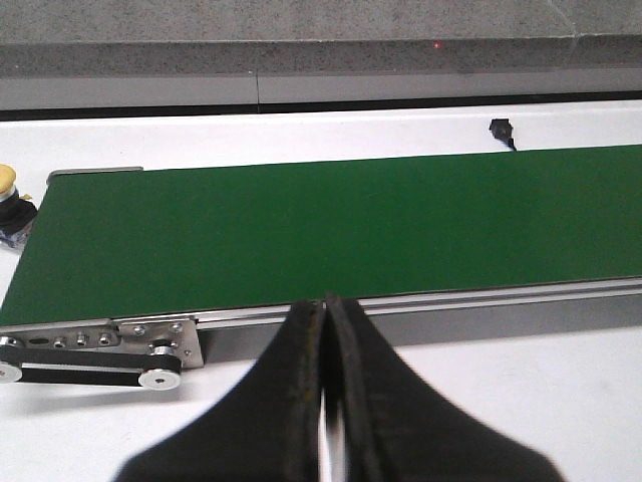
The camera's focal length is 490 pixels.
depth of the surface at (112, 400)
I need it in centimeters.
36 cm
How much further from the lens than the surface at (349, 426) is the surface at (221, 273)? I need it in centimeters.
28 cm
Is it the case that the surface at (274, 152) lies farther from the camera than the yellow button @ (7, 182)? (yes/no)
Yes
From where the camera is, is the surface at (399, 268) the more distant one compared to the surface at (289, 327)? (yes/no)
Yes
what depth is the surface at (410, 227) at
I need it in centimeters.
39 cm
I'd like to know the distance between the surface at (289, 327) and the yellow button @ (7, 182). I need it in centimeters.
40 cm
Straight-line distance, the surface at (399, 268) to the surface at (410, 227)? I need it in centimeters.
4 cm
